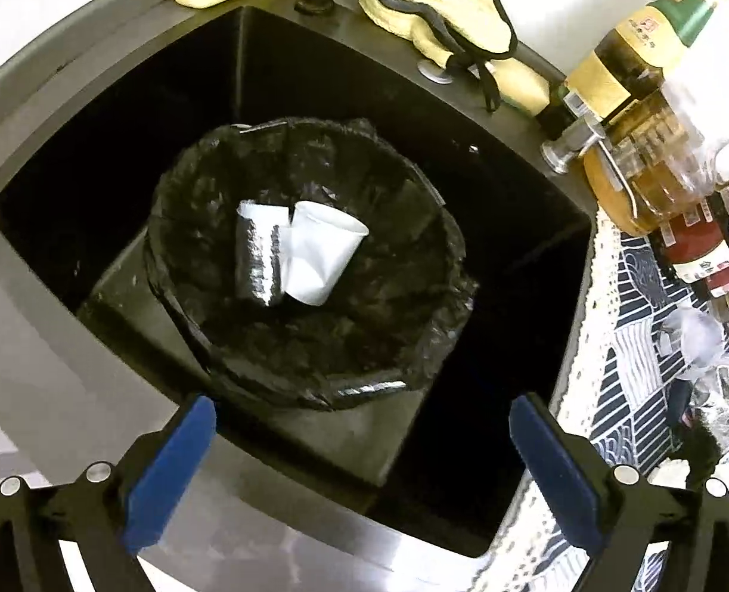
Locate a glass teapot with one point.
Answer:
(655, 158)

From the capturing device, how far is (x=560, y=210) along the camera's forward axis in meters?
0.303

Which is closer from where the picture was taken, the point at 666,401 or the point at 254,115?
the point at 666,401

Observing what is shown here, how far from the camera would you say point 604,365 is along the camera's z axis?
0.240m

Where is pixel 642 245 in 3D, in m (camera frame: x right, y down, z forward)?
(0.301, -0.055, 0.315)

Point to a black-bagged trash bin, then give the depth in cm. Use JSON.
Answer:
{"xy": [303, 266], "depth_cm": 35.4}

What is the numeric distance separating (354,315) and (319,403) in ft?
0.498

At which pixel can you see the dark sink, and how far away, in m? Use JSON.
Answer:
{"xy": [518, 229], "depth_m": 0.347}

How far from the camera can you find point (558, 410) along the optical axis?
213 mm

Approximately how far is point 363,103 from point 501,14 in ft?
0.582

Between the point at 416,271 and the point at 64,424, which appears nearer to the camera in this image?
the point at 64,424

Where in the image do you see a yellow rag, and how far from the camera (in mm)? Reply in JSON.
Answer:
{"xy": [447, 27], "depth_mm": 273}

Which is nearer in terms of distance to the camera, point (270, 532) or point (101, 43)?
point (270, 532)

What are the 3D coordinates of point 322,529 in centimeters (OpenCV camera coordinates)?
(-2.1, 11.7, 15.7)

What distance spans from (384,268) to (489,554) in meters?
0.271

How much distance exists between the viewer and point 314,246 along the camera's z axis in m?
0.346

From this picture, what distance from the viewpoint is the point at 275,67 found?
0.319 metres

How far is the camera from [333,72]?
0.300 meters

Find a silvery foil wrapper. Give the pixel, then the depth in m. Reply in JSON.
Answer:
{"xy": [257, 260], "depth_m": 0.331}

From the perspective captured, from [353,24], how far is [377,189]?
6.77 inches

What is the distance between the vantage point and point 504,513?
0.184m

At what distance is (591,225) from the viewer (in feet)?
0.946
